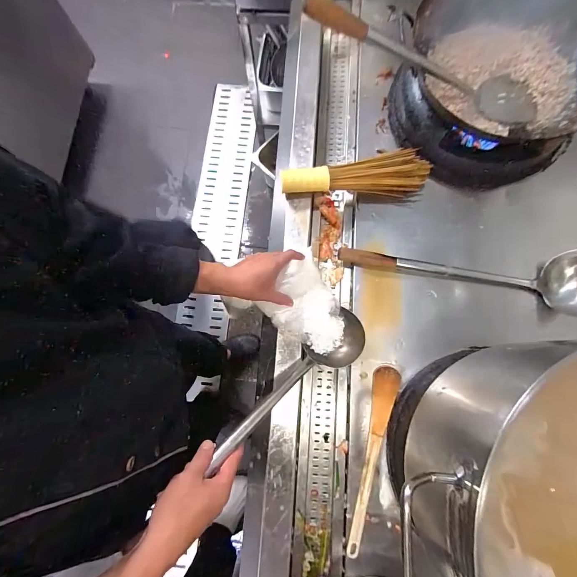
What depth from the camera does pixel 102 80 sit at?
5.984 feet

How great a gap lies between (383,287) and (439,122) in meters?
0.35

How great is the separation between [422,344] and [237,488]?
0.97 m

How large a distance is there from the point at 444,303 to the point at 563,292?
217 millimetres

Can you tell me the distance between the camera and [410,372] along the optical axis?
0.60 metres

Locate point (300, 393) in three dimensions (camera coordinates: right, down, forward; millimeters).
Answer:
(23, 211, 603)

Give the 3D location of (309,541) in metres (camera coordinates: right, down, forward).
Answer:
(0.038, 0.471, 0.559)

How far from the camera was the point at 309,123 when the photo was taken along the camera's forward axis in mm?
693

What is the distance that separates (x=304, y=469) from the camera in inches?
23.03

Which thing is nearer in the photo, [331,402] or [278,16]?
[331,402]

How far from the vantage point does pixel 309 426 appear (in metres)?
0.60

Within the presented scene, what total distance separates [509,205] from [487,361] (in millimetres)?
428

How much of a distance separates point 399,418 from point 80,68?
193.4 cm

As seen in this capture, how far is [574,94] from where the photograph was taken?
59.6cm

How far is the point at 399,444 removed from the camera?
51.1 centimetres

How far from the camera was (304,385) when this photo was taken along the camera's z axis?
616 mm

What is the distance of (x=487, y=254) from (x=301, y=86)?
55.5 cm

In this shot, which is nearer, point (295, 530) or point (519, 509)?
point (519, 509)

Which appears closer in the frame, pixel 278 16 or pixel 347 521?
pixel 347 521

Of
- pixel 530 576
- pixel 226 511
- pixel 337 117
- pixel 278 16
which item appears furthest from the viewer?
pixel 226 511

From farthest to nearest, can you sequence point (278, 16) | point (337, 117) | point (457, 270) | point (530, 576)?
point (278, 16), point (337, 117), point (457, 270), point (530, 576)

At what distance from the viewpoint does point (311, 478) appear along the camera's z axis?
0.58 m

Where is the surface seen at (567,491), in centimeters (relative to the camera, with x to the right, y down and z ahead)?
(29.4, 21.5, 31.8)
